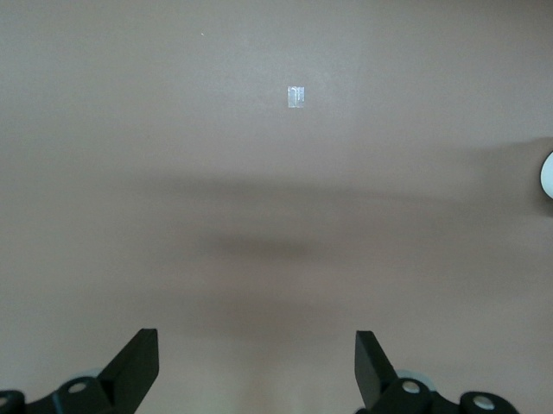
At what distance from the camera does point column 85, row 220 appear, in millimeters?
It's 556 millimeters away.
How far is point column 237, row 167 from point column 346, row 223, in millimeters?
Approximately 203 millimeters.
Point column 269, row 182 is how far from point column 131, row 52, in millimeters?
roughly 280 millimeters
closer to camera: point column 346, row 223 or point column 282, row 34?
It's point column 282, row 34.
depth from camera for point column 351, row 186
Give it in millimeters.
Close to 546 millimeters.
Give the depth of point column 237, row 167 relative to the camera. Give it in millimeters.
Approximately 536 millimeters.
